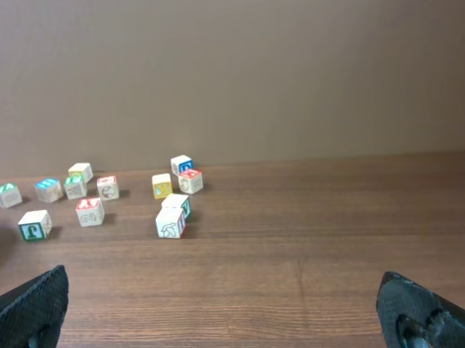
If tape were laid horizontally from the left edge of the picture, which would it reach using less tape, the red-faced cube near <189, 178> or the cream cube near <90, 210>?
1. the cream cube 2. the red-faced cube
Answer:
1.
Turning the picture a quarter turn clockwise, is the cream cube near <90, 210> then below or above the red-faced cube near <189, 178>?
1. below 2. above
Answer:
2.
